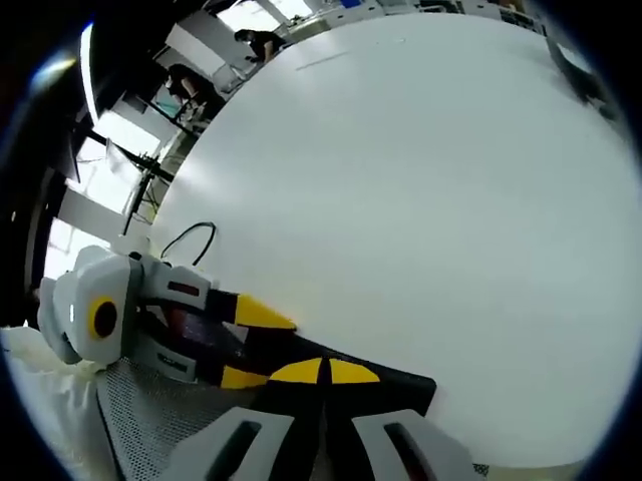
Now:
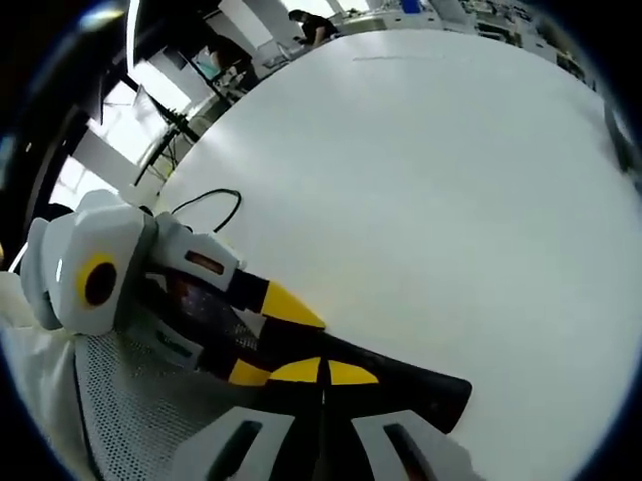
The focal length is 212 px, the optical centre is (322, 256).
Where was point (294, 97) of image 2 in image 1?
[250, 119]
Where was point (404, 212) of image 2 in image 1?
[360, 204]
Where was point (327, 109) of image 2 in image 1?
[280, 123]
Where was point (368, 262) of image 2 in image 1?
[334, 260]
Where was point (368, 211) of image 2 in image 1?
[327, 212]
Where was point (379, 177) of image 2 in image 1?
[332, 177]
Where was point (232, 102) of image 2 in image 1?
[199, 134]
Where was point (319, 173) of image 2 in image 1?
[279, 187]
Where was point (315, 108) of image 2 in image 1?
[269, 125]
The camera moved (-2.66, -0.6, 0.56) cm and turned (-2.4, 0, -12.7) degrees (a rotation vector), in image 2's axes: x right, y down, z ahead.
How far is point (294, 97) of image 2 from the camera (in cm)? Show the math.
In image 1: (250, 119)
Lens distortion: too large to triangulate
Depth by eye ≈ 37.0 cm
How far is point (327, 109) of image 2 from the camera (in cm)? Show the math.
In image 1: (280, 123)
Lens distortion: too large to triangulate
Depth by eye ≈ 28.3 cm
